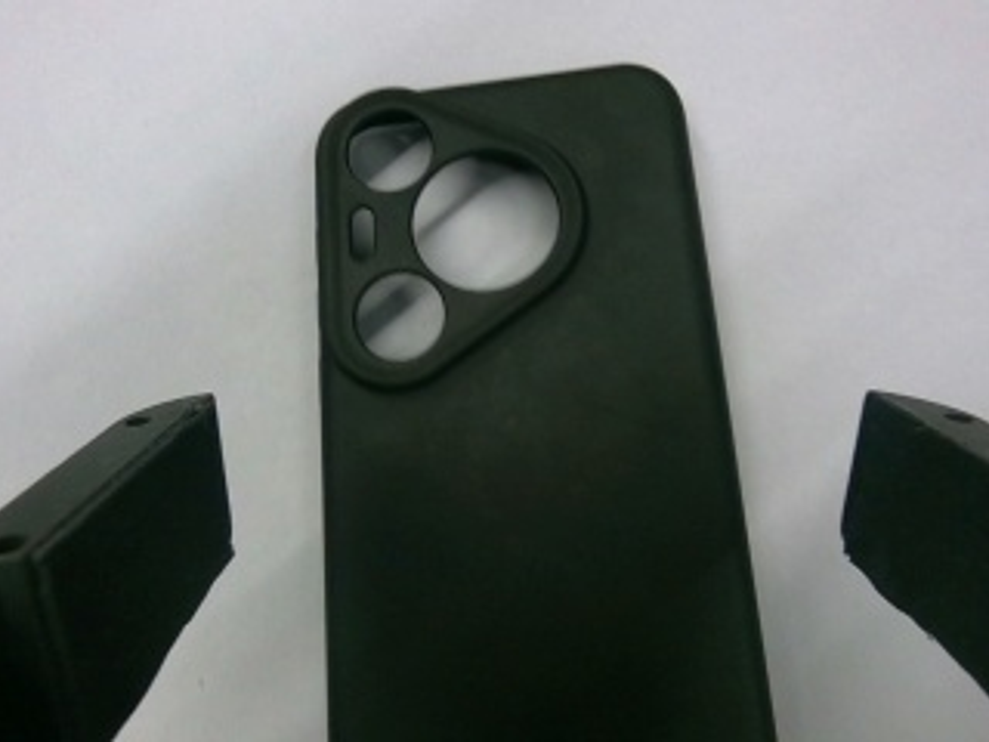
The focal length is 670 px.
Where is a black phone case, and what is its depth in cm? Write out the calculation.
Position in the image: (523, 431)
Opposite edges: (322, 414), (724, 402)
Apparent size = √((724 − 322)² + (414 − 402)²) = 402 px
Real size ≈ 7.9 cm
Depth = focal length × real size / apparent size = 670 × 7.9 / 402 = 13.2 cm
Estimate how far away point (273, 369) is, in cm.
14.6
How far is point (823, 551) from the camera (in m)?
0.125
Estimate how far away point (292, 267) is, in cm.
15.1
